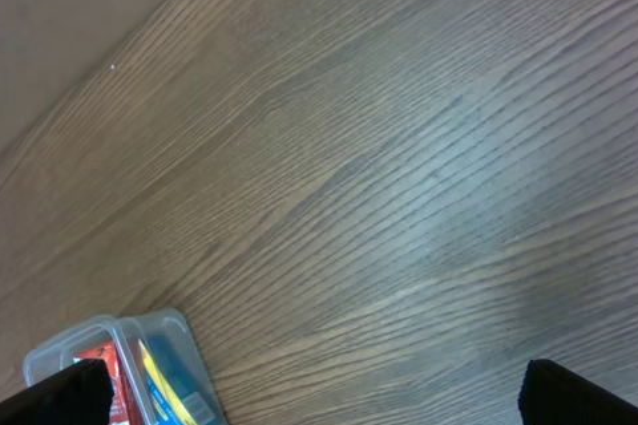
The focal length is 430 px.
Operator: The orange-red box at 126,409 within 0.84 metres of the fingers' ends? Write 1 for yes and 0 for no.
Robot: 1
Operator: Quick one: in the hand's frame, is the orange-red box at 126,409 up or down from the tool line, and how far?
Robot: 0.265 metres down
